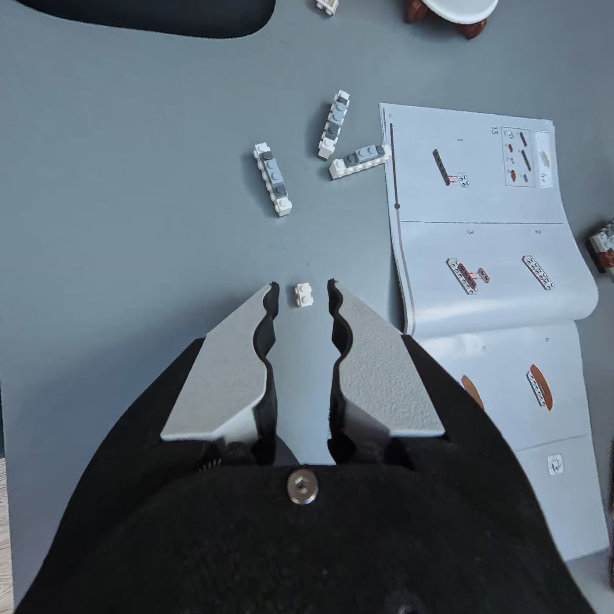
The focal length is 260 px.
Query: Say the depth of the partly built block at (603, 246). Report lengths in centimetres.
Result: Its depth is about 23.0 centimetres.
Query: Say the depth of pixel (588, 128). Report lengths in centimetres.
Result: Its depth is about 25.6 centimetres.
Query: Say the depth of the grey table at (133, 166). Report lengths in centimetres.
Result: Its depth is about 17.2 centimetres.
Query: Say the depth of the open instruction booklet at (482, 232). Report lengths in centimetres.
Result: Its depth is about 22.1 centimetres.
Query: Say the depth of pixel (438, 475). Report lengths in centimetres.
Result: Its depth is about 5.5 centimetres.
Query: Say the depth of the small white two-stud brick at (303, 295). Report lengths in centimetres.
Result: Its depth is about 18.3 centimetres.
